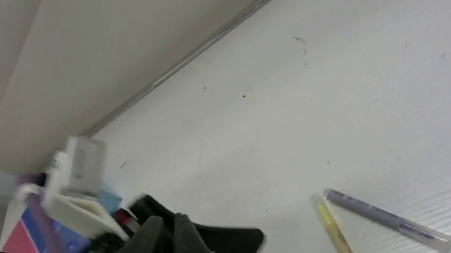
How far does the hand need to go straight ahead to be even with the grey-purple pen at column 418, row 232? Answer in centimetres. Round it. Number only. 8
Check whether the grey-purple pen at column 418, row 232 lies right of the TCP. yes
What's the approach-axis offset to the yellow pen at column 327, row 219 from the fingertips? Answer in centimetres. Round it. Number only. 12
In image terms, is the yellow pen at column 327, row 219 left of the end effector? no
